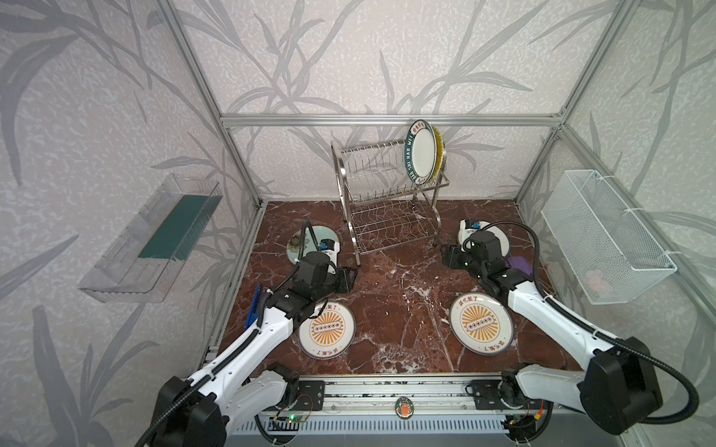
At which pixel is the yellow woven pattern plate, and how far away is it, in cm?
(441, 157), 80.8 cm
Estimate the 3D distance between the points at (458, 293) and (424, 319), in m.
0.158
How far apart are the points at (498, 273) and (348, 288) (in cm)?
36.5
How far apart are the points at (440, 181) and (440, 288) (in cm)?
37.4
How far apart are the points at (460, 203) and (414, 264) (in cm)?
39.9
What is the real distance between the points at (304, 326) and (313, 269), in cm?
36.6
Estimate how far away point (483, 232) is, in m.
0.676
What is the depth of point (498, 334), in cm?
85.8
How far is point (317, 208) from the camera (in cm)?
122.3
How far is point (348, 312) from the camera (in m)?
0.892
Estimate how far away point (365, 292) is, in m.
0.957
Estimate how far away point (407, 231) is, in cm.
113.5
